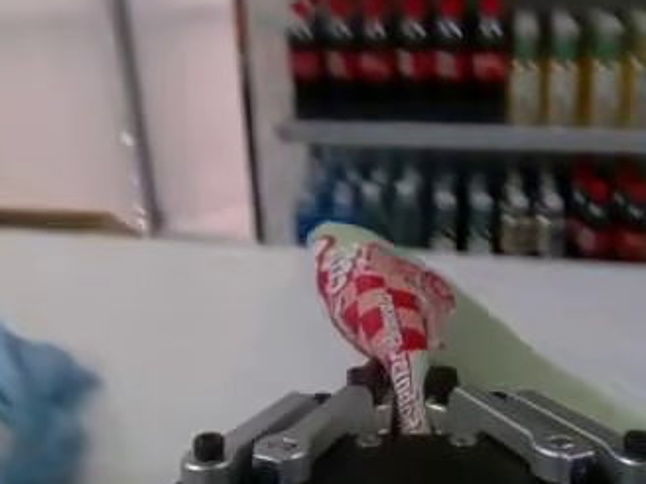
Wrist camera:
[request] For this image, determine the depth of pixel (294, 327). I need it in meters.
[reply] 0.503
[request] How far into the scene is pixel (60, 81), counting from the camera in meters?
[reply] 2.054
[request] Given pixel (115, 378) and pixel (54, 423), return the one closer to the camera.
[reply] pixel (54, 423)
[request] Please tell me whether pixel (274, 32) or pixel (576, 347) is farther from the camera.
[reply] pixel (274, 32)
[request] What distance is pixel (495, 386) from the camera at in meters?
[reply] 0.425
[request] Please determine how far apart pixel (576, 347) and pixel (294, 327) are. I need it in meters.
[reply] 0.209
